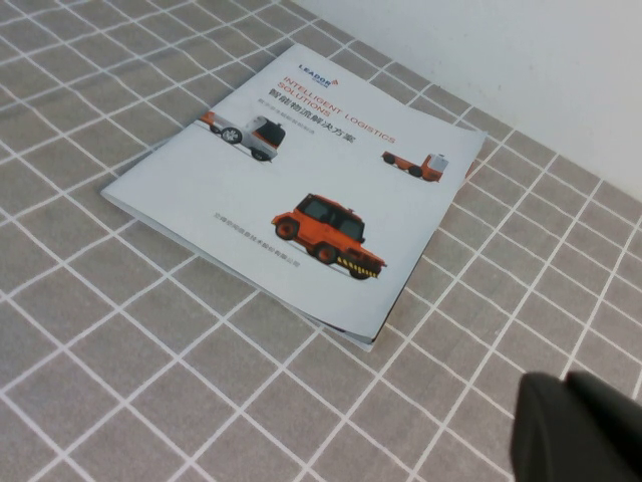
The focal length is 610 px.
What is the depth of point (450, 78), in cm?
63.6
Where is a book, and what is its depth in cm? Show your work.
Pixel: (311, 185)
Edges: (201, 117), (426, 242)
Span in pixels = sqrt((426 - 201)^2 + (242 - 117)^2) = 257 px
Actual span: about 21.1 cm
Depth = focal length * actual span / span in pixels = 610 * 21.1 / 257 = 50.1 cm
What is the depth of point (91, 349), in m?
0.350
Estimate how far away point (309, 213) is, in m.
0.465
